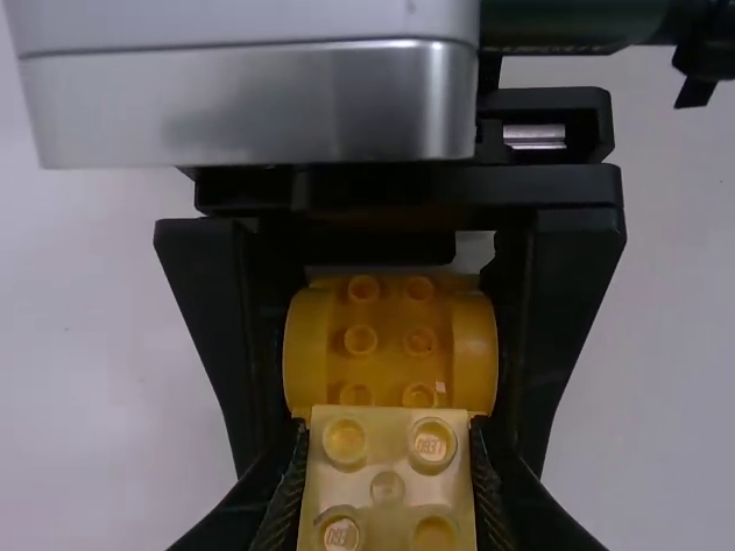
Do you think the pale yellow block located at (388, 486) or the spot at pixel (353, 37) is closer to the camera? Write "N/A" for anything that's not in the picture. The spot at pixel (353, 37).
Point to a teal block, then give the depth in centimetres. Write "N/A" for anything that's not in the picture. N/A
Report the point-to-point distance between the spot at pixel (405, 425) and the spot at pixel (415, 354). 2.0 cm.
distance camera the spot at pixel (709, 218) 17.2 cm.
